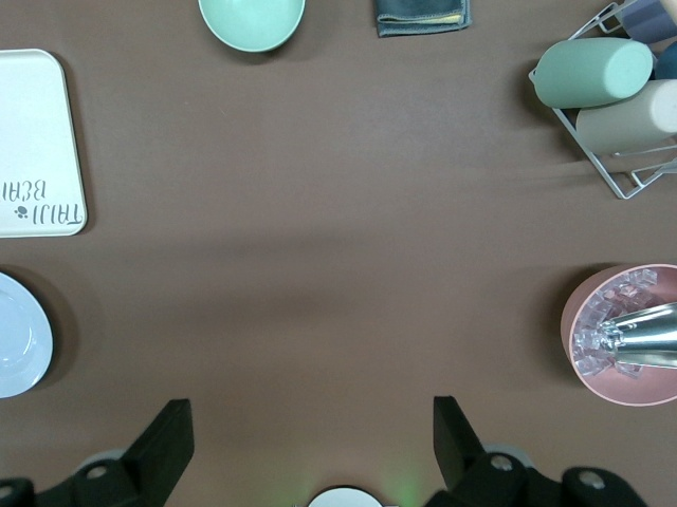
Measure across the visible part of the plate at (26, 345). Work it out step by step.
Real span ≈ 16.5 cm
Edge pixels: (26, 289), (26, 390)
Span in pixels = 390 - 289 = 101 px
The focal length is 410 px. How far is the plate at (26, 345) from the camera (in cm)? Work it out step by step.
Depth = focal length · real span / span in pixels = 410 · 16.5 / 101 = 67.0 cm
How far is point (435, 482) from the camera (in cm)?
69.0
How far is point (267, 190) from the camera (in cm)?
60.5
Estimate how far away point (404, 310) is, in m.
0.631
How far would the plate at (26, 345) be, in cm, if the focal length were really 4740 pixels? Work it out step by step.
Depth = focal length · real span / span in pixels = 4740 · 16.5 / 101 = 774.4 cm
